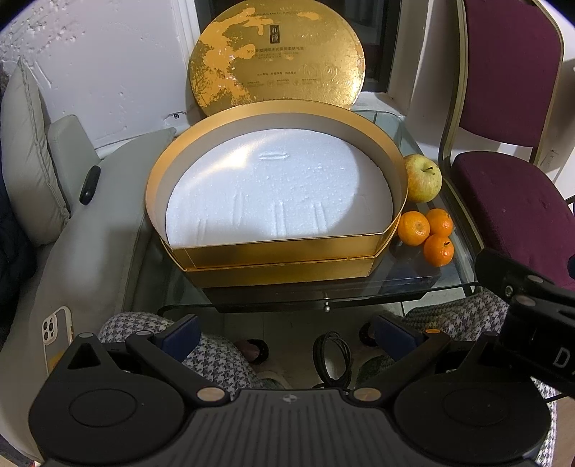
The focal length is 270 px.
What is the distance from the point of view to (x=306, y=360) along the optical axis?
62.8 centimetres

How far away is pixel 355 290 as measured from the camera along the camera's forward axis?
1.077 ft

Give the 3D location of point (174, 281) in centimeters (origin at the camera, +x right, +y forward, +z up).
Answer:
(-16.8, 35.8, -4.3)

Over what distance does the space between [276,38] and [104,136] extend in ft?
1.68

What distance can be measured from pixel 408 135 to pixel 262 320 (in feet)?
1.94

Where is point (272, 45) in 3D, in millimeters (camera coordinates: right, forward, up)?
(-37, 417, 414)

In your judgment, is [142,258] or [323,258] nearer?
[323,258]

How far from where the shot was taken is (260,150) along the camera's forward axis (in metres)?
0.45

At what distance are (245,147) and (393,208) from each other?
27.8cm

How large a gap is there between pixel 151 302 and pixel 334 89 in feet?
1.69

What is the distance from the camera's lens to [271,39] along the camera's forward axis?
41.1 cm

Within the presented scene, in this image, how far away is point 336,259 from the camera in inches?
11.43

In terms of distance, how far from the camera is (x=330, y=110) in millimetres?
422

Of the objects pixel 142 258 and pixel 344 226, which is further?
pixel 142 258

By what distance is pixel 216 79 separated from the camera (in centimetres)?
44.4

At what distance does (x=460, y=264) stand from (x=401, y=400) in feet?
1.24

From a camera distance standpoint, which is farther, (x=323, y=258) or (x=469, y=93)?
(x=469, y=93)

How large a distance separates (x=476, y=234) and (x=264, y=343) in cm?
51.6

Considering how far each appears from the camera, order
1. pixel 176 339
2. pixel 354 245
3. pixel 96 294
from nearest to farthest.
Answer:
pixel 176 339 → pixel 354 245 → pixel 96 294

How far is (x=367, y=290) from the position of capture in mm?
329

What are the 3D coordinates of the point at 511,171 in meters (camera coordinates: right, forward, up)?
(0.519, 0.447, 0.189)

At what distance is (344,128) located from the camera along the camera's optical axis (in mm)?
433

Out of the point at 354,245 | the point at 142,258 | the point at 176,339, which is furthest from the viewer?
the point at 142,258
